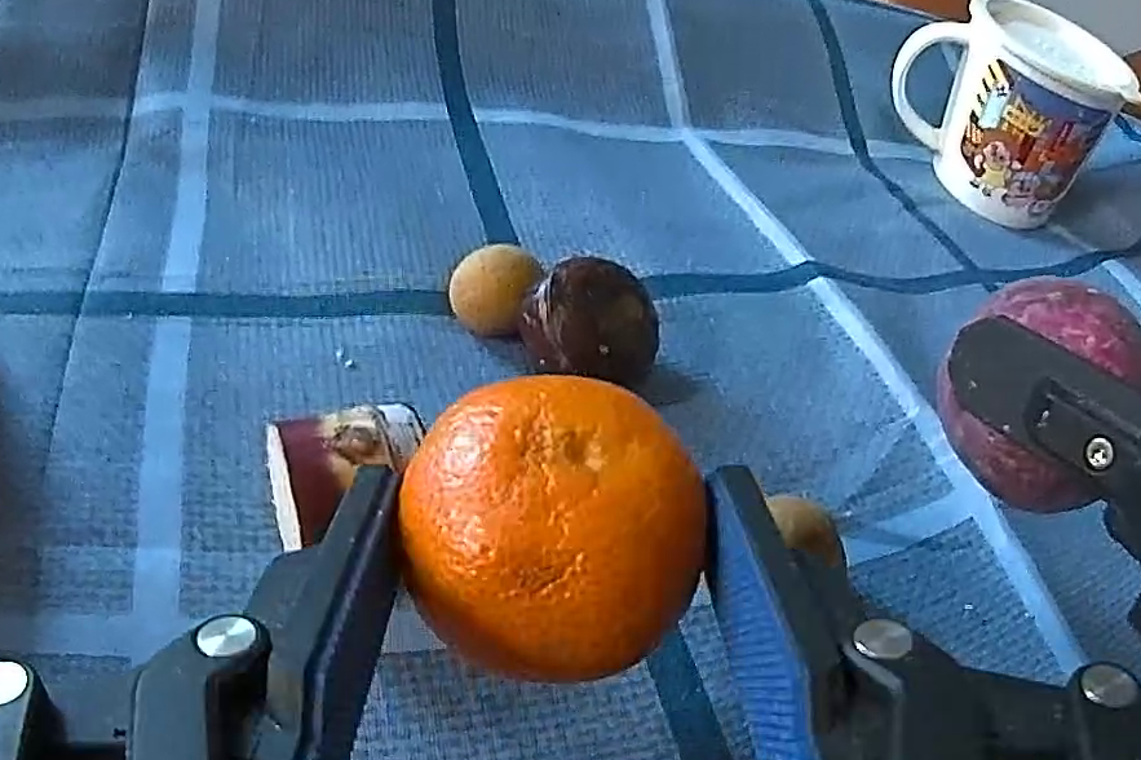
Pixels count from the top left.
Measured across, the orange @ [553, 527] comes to 4.3 centimeters.
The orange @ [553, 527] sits 9.8 centimeters from the camera.
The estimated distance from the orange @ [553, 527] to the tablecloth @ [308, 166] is 20.6 centimeters.
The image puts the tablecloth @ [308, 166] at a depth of 27.1 centimeters.
